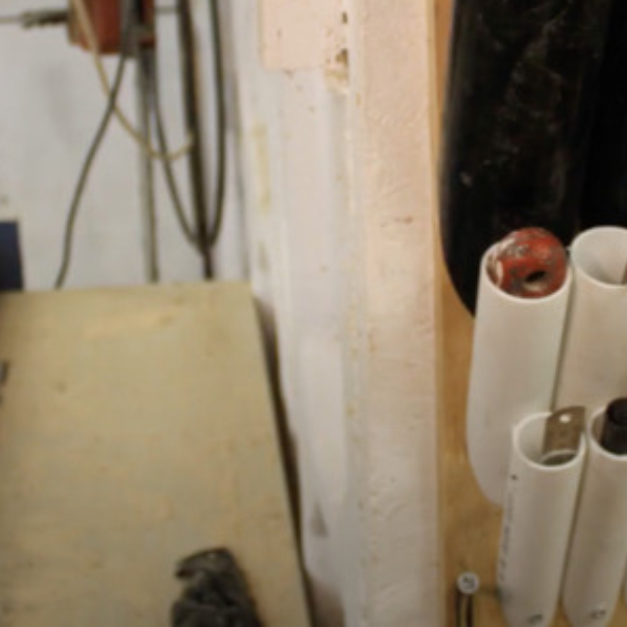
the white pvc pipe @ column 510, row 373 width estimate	0.042 metres.
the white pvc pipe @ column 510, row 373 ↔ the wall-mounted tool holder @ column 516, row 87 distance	0.150 metres.
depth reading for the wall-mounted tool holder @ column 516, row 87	0.672 metres.
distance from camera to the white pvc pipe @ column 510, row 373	0.708 metres.
